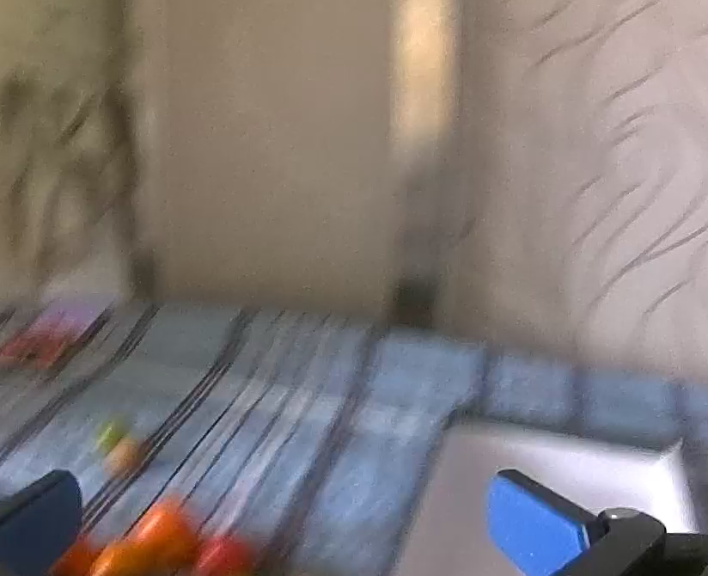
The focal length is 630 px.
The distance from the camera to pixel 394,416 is 50.5 cm.
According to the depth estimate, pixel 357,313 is 70.2 cm from the camera.
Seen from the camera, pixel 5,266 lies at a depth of 69.3 cm.
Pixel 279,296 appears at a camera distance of 72.3 cm.
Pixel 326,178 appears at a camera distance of 66.7 cm.
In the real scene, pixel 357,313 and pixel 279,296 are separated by 9.2 cm, point to point.
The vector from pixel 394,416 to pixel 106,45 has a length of 50.8 cm.
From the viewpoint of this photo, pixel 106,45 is 64.5 cm away.
